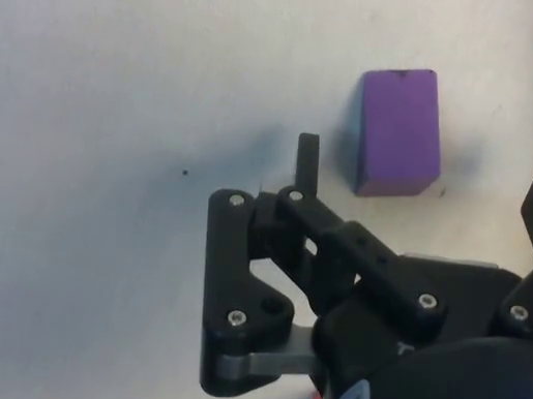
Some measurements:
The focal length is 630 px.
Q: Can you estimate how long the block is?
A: Roughly 5.2 cm.
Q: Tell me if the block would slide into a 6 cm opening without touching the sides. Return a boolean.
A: true
